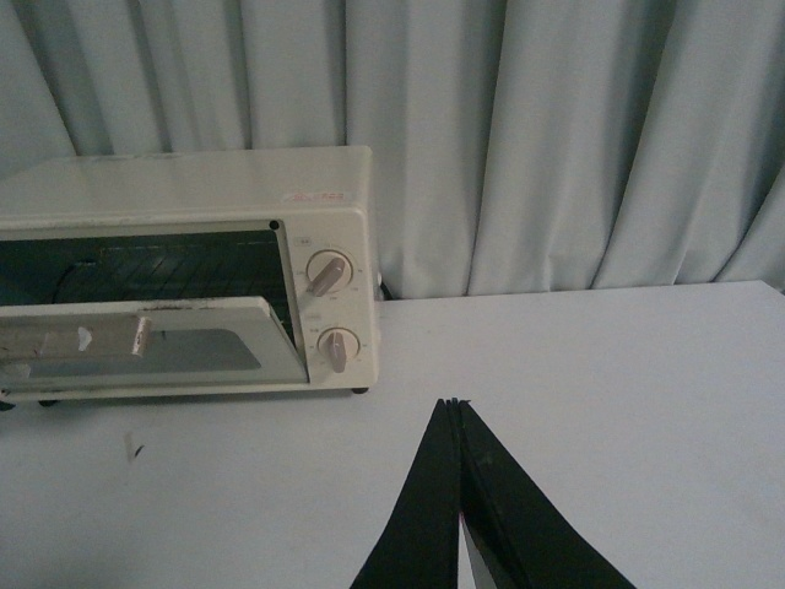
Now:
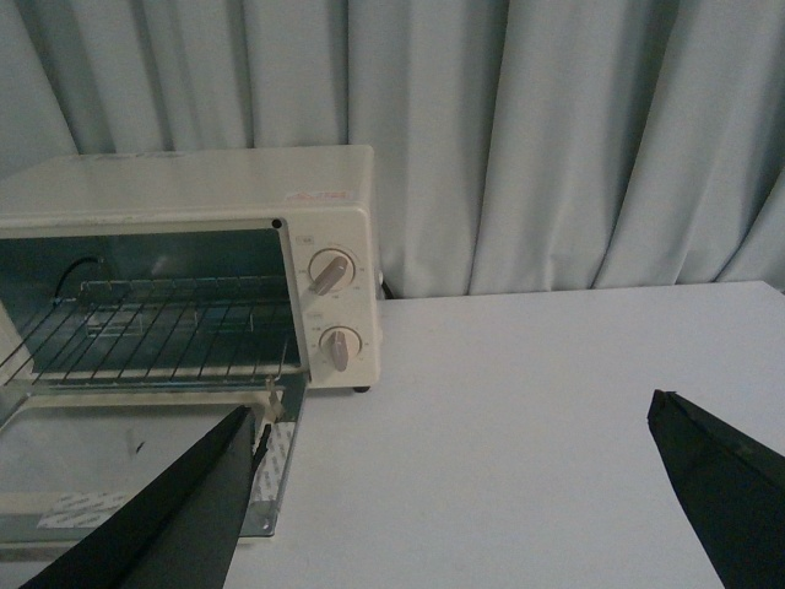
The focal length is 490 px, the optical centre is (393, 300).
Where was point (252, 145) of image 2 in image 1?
[250, 146]
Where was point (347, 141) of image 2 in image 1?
[345, 142]
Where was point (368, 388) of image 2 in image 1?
[366, 389]
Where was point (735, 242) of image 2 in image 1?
[734, 241]
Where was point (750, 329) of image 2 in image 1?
[749, 328]
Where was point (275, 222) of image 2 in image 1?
[272, 224]
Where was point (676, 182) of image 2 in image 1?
[675, 181]
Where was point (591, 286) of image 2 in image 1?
[590, 286]
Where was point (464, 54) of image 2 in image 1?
[461, 54]
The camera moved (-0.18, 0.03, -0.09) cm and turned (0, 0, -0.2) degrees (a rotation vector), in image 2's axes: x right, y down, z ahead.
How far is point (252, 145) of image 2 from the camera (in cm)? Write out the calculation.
In image 1: (250, 146)
Lens distortion: small
Corrected for the turn = (250, 146) rotated by (0, 0, 0.2) degrees = (251, 146)
Shift in x = 251 - 252 = -1 px, too small to triangulate
Depth by eye ≈ 53.6 cm
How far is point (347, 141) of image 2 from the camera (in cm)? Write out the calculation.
In image 1: (345, 142)
Lens distortion: small
Corrected for the turn = (345, 142) rotated by (0, 0, 0.2) degrees = (346, 142)
Shift in x = 346 - 347 = -1 px, too small to triangulate
Depth by eye ≈ 53.4 cm
